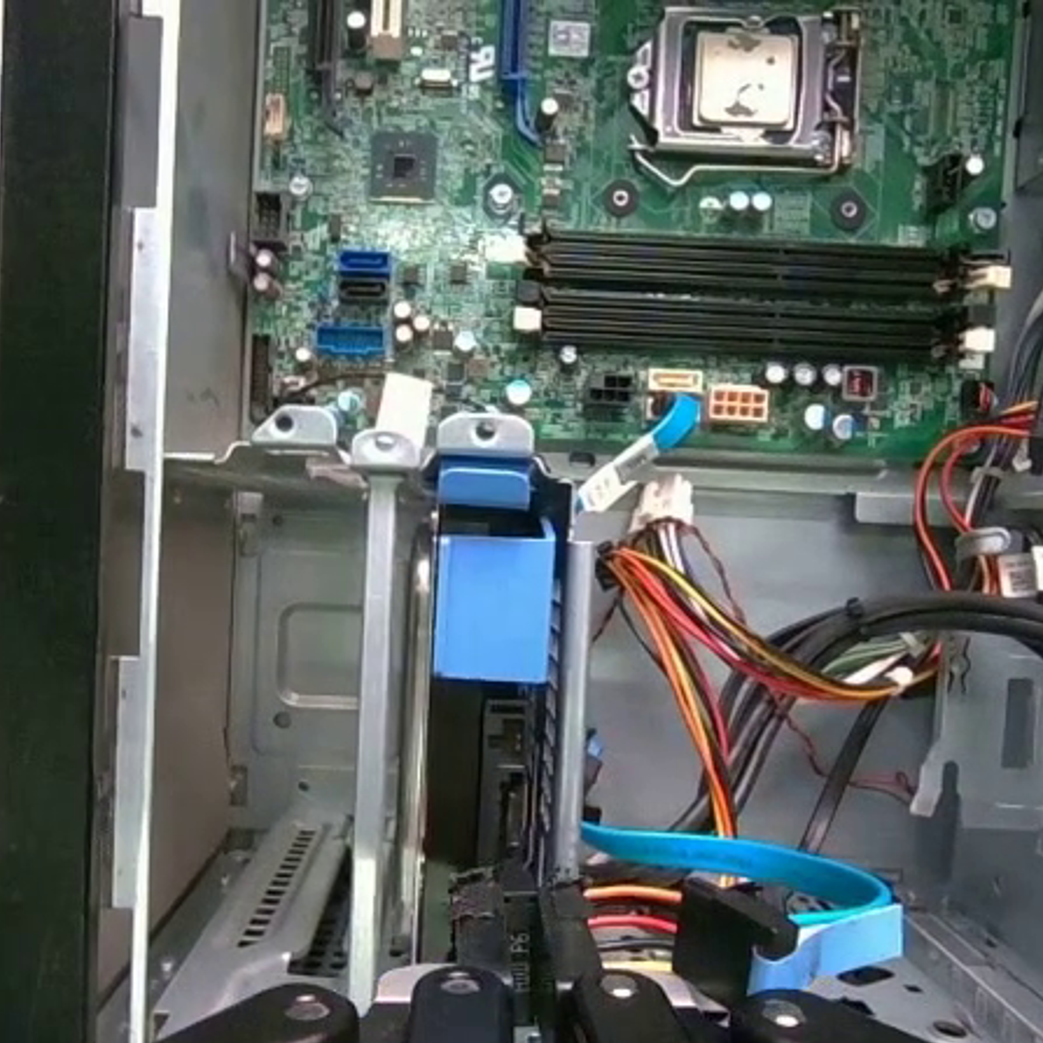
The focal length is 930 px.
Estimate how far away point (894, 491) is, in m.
0.317
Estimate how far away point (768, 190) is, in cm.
30.7
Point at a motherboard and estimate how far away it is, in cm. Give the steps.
Location: (565, 211)
Opposite edges: (250, 229), (997, 229)
Size in pixels = 997 - 250 = 747 px
Real size ~ 24.8 cm
Distance = focal length * real size / size in pixels = 930 * 24.8 / 747 = 30.9 cm
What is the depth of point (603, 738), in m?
0.330
